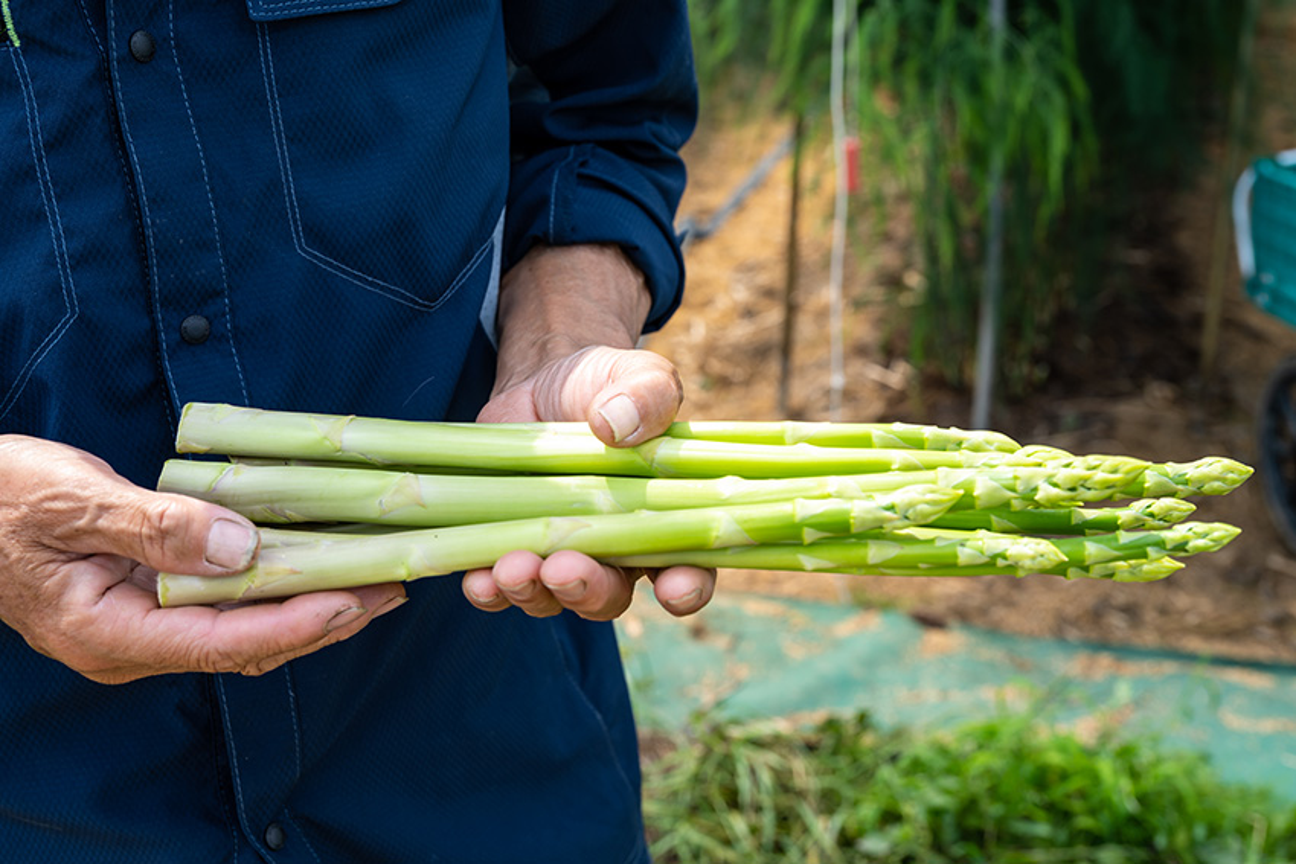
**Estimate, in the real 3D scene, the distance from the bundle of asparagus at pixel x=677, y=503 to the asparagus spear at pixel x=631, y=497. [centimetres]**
1.2cm

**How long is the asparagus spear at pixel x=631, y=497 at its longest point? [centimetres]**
27.5cm

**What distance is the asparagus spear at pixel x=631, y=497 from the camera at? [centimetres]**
44.8cm

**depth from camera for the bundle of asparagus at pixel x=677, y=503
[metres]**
0.446m

